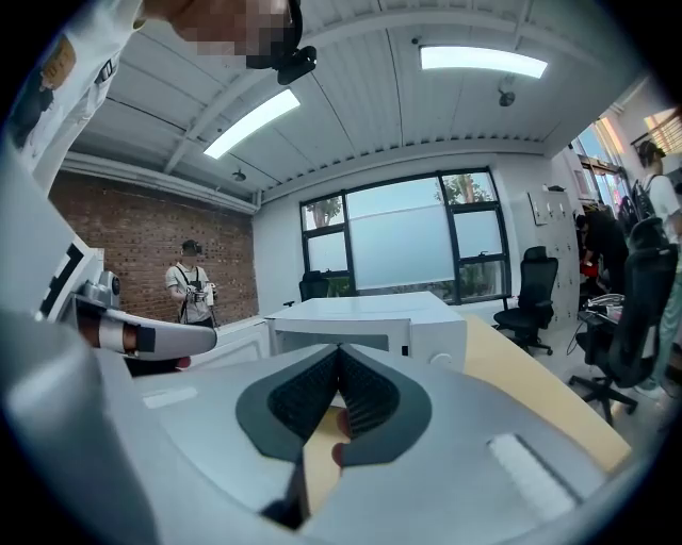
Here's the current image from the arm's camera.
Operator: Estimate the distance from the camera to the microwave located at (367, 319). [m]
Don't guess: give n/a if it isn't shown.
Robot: 0.30 m.
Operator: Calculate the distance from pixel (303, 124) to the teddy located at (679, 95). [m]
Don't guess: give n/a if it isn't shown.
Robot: n/a
